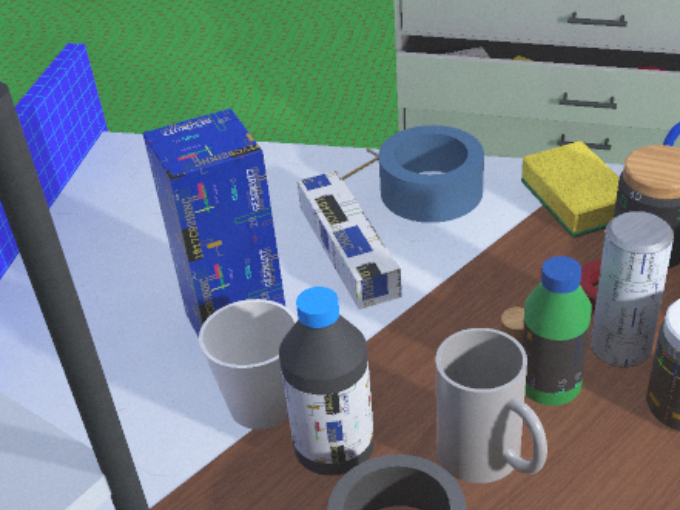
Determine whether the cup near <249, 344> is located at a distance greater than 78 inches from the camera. No.
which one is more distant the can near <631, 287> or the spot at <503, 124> The spot at <503, 124>.
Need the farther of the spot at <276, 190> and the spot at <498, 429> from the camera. The spot at <276, 190>.
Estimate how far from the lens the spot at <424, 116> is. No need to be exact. 87 inches.
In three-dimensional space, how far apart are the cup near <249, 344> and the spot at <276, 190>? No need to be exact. 11 inches.
